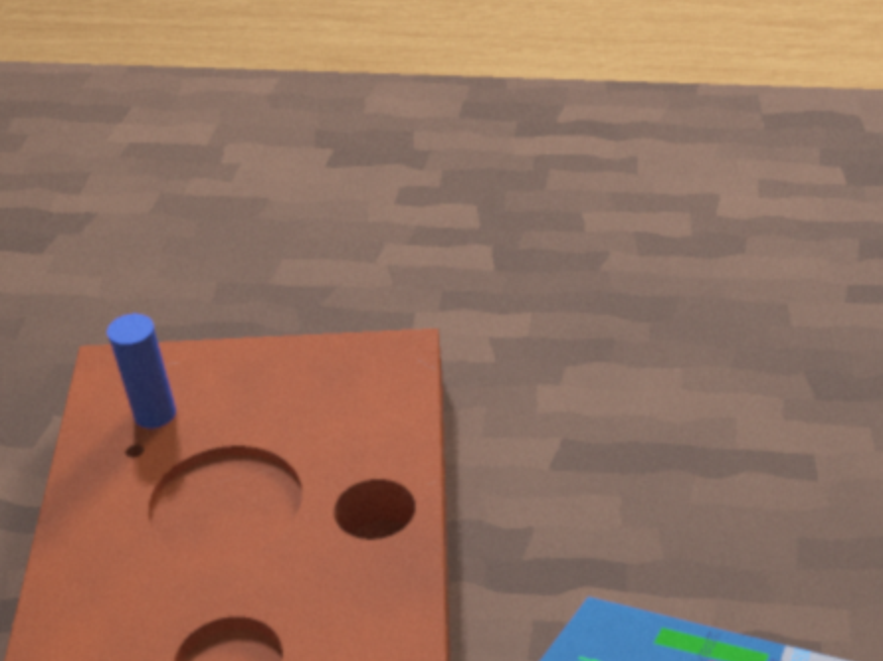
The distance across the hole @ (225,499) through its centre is 0.05m.
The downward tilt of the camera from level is 41 deg.
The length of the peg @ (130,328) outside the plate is 0.04m.
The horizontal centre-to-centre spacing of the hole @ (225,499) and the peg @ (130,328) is 0.05m.
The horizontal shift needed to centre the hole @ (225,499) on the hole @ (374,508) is 0.05m.
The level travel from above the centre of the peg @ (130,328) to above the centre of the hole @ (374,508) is 0.10m.
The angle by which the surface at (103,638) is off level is 0 deg.
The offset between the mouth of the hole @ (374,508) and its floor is 0.02m.
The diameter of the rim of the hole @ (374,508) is 0.03m.
